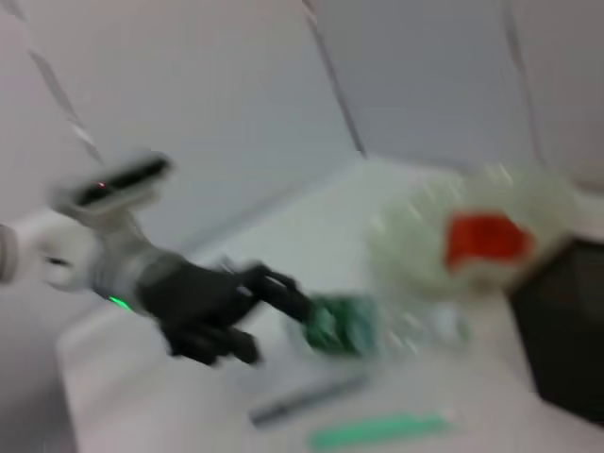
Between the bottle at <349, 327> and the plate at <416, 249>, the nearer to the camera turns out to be the bottle.
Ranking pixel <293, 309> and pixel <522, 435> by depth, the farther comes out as pixel <293, 309>.
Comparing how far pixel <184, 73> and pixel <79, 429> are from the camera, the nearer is pixel <79, 429>.
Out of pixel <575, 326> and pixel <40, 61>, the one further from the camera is pixel <40, 61>.
